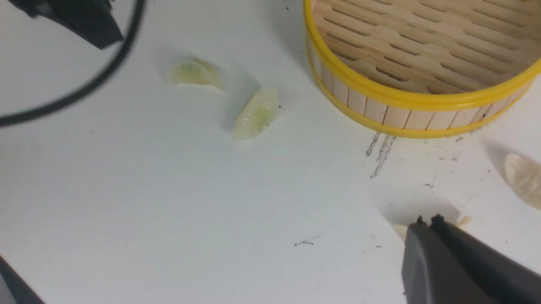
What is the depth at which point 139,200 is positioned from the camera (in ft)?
1.222

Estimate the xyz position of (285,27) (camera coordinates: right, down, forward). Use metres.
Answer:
(0.008, -0.145, 0.422)

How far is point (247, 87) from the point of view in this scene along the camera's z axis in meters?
0.402

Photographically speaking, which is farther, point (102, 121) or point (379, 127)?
point (102, 121)

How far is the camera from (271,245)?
13.33 inches

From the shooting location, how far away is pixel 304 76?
1.301 feet

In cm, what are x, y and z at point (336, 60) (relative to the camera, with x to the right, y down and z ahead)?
(4.8, -8.2, 32.0)

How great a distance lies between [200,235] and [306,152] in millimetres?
125

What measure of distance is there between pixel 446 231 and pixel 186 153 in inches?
12.36

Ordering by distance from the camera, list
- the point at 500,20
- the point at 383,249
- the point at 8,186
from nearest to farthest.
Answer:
the point at 383,249, the point at 500,20, the point at 8,186

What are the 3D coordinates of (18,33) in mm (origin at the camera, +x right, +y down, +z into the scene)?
(-325, -157, 479)

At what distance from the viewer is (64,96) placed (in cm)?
43.2

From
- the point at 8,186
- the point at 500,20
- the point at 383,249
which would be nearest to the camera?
the point at 383,249

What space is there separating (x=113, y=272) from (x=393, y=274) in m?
0.247

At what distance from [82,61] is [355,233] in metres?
0.363

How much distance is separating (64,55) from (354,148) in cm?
35.5

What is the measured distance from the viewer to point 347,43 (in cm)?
37.1

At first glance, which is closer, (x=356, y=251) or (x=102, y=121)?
(x=356, y=251)

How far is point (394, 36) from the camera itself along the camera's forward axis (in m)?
0.365

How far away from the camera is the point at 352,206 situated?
341 mm

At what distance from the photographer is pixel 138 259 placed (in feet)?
1.154

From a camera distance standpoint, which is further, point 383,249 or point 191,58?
point 191,58

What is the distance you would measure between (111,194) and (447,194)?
314 mm
